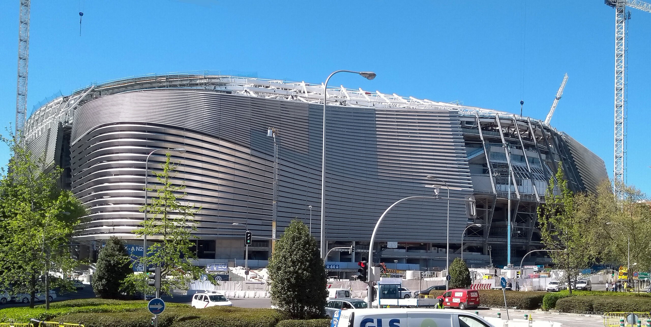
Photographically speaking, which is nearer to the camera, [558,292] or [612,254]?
[558,292]

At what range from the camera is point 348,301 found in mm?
33125

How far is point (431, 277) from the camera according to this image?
7888cm

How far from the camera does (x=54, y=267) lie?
105 ft

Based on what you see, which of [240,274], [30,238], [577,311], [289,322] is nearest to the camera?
[289,322]

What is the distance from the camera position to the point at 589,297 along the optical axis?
38.5 metres

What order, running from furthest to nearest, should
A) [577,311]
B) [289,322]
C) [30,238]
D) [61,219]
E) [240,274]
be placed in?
[240,274] > [61,219] > [577,311] > [30,238] > [289,322]

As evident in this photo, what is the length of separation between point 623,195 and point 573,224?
2187 centimetres

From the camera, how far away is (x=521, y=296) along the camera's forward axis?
1699 inches

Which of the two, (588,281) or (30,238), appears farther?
(588,281)

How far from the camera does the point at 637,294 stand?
40875 mm

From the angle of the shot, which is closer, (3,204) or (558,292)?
(3,204)

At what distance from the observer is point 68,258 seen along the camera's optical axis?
31.9 metres

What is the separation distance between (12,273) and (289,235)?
51.1ft

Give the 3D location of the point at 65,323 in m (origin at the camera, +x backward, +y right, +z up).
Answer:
(-23.95, -10.60, -6.53)

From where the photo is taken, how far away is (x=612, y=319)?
33.3 meters

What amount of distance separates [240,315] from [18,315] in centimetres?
1110

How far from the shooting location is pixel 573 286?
66.1 m

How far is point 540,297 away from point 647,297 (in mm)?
7878

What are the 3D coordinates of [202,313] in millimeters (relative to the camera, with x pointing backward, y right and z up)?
(-25203, -5292, -6448)

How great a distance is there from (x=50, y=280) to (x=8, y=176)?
7.37 meters

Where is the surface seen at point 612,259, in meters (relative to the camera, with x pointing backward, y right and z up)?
(-58.47, 28.56, -9.55)

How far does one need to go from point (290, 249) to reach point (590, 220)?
1432 inches
